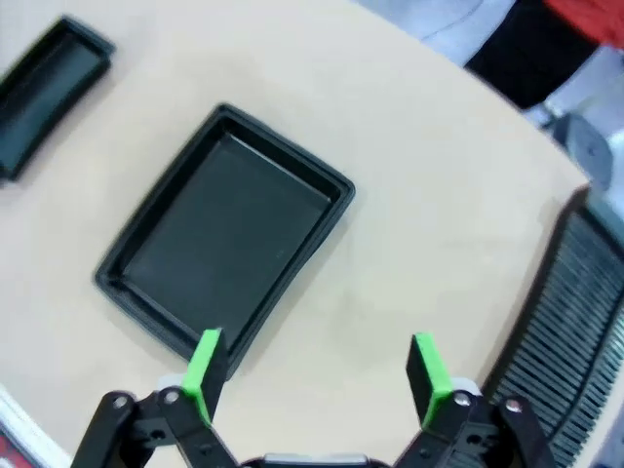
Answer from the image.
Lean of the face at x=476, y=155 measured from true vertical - 90°
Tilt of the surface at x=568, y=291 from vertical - 88°
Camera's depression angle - 79°
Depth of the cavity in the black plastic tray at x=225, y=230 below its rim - 1 inch
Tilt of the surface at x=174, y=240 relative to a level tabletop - 3°
